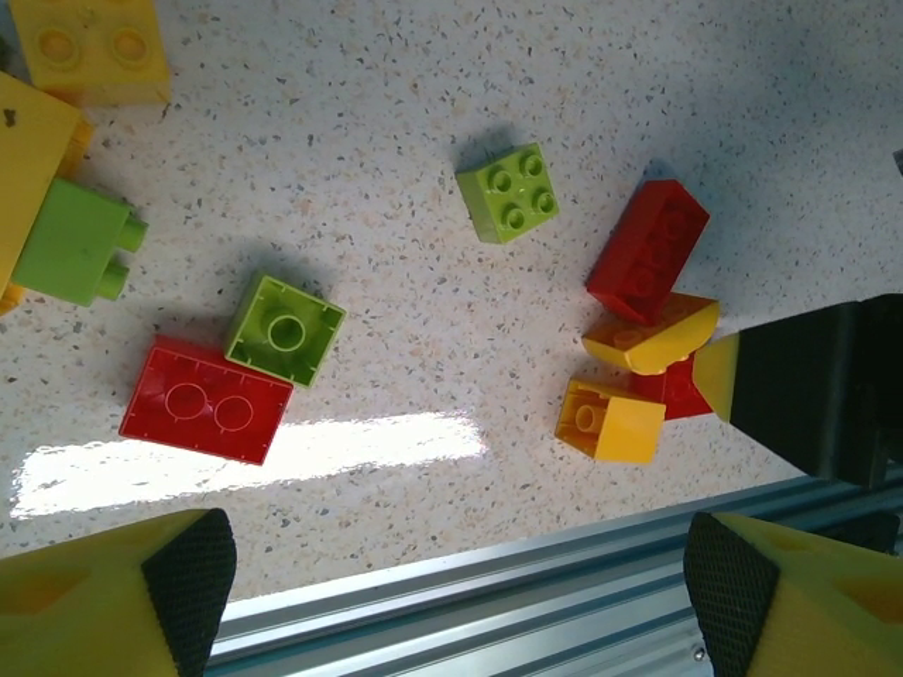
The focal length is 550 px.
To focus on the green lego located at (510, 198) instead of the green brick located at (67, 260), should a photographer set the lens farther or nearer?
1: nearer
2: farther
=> 2
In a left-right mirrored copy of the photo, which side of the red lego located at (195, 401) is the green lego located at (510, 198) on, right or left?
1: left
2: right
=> 1
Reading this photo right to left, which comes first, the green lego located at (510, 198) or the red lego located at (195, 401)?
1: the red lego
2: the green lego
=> 2
